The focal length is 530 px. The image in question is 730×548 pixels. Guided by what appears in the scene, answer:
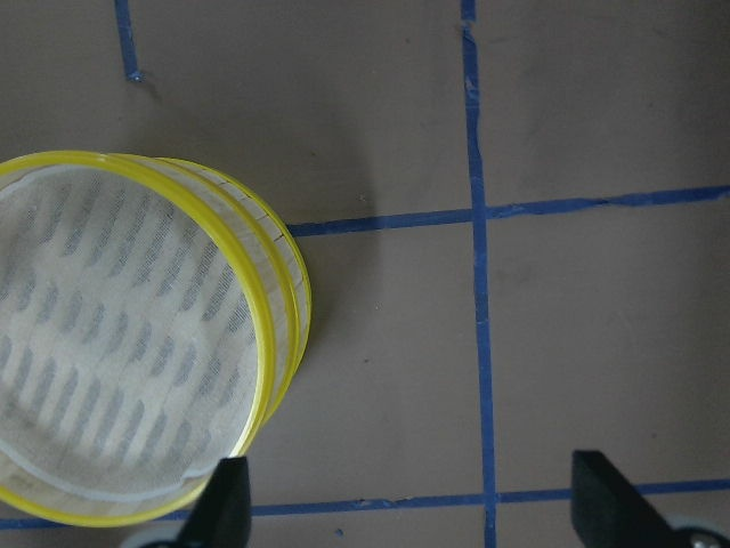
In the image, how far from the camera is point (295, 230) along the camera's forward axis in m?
0.40

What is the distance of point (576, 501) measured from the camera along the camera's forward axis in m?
0.14

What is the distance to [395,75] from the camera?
1.237ft

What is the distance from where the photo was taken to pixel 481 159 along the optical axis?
0.39 metres

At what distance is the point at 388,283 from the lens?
16.09 inches

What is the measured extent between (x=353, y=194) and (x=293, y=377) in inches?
6.07

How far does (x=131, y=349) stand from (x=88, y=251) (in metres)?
0.07

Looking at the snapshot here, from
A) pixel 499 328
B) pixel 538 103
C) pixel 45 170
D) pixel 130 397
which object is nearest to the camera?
pixel 45 170

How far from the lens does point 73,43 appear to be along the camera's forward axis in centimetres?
38.3

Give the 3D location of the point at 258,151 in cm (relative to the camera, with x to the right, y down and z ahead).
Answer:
(-8.1, -9.1, 39.3)

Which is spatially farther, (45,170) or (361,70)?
(361,70)

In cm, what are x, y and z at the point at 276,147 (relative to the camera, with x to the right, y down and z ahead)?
(-6.7, -9.3, 39.2)

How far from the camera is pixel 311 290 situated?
41.2 cm

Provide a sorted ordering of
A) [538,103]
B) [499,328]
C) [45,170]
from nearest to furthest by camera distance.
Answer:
[45,170], [538,103], [499,328]

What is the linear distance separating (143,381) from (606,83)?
369 mm

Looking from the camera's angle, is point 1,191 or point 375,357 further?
point 375,357

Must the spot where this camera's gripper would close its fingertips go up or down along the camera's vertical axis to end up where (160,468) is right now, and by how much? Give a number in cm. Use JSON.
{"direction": "down", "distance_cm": 6.6}

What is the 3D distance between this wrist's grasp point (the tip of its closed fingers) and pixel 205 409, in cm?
21.2

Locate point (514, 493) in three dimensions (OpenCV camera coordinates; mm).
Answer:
(122, 182, 440)

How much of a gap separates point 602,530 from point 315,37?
1.148 ft

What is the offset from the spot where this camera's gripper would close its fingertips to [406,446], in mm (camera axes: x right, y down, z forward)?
(20, 84, 276)

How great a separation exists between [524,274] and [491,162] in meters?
0.09

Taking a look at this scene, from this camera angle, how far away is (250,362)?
1.078 feet

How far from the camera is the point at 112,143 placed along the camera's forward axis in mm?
397

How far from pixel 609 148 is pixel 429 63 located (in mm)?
142

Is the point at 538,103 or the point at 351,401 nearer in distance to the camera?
the point at 538,103

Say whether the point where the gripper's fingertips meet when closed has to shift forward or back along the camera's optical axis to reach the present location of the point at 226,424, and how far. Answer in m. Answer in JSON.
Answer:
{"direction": "forward", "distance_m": 0.175}
